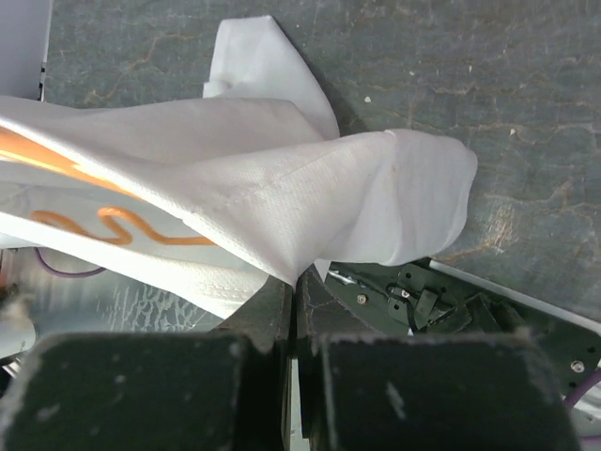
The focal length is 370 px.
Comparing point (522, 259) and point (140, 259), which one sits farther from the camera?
point (522, 259)

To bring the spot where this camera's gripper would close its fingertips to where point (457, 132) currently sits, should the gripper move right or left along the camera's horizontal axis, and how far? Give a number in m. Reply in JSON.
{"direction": "right", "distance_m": 0.171}

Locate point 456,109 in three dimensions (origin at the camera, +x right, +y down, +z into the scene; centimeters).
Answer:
(16.8, -12.5, 39.0)

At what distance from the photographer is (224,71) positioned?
1.639 ft

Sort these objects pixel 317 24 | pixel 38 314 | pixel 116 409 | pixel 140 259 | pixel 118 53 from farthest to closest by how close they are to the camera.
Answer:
pixel 38 314, pixel 118 53, pixel 317 24, pixel 140 259, pixel 116 409

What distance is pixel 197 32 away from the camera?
529 millimetres

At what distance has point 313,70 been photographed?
457mm

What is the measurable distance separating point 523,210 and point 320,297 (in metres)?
0.353

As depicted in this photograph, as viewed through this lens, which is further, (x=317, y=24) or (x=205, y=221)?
(x=317, y=24)

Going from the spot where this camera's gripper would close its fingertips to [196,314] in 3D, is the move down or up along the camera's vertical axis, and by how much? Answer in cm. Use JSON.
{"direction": "down", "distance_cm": 11.9}

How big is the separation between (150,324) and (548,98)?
626 mm

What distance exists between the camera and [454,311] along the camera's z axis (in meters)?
0.296

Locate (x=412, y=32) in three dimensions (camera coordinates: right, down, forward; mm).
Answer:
(125, -215, 403)

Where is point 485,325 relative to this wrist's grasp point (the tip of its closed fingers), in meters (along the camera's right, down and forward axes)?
(0.137, 0.055, 0.116)

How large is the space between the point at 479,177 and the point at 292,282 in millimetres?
339

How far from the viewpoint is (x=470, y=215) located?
392 millimetres

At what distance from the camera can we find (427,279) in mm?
407

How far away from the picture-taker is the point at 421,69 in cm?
40.2

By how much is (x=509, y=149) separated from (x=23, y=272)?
907 mm

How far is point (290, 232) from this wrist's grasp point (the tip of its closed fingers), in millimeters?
16

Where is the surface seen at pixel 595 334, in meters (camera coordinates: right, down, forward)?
(0.280, 0.102, 0.344)

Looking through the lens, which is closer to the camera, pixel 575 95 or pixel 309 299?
pixel 309 299

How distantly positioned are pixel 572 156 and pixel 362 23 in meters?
0.266

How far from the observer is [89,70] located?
636 millimetres

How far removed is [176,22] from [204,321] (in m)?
0.454

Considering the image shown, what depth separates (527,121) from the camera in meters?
0.363

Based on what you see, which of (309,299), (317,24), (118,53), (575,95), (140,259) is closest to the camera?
(309,299)
